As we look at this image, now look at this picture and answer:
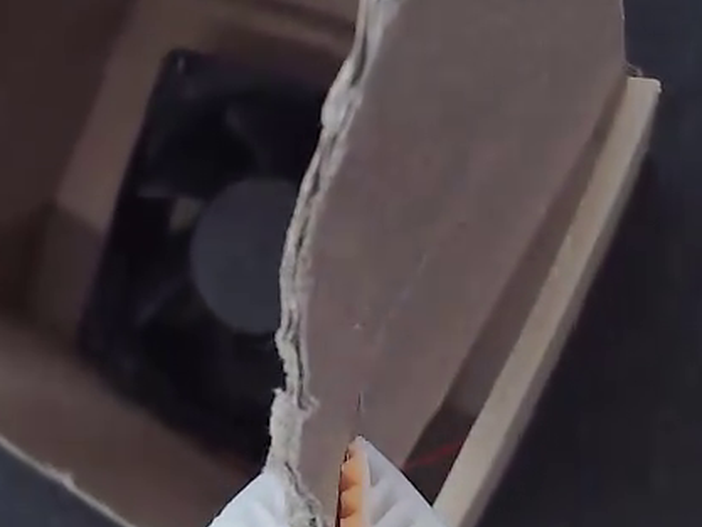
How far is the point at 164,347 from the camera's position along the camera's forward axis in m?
0.249

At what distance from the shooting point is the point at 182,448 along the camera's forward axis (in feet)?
0.783

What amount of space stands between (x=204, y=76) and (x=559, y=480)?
0.147 m

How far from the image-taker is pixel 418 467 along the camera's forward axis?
0.827ft

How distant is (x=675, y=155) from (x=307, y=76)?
0.354 ft

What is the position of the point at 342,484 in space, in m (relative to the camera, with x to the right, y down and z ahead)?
(-0.001, 0.032, 0.132)

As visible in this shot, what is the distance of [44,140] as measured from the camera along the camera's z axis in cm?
27.1

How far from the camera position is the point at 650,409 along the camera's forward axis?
0.239 meters

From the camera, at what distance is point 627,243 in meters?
0.243

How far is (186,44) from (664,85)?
0.474 feet

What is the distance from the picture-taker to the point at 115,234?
25.1 cm

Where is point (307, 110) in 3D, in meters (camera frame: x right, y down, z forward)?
(-0.011, -0.040, 0.238)

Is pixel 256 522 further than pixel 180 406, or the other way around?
pixel 180 406

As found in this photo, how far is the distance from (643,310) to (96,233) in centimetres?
16.7

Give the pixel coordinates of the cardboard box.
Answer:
(490, 120)

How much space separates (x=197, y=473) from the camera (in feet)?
0.744

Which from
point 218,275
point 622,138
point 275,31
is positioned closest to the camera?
point 622,138
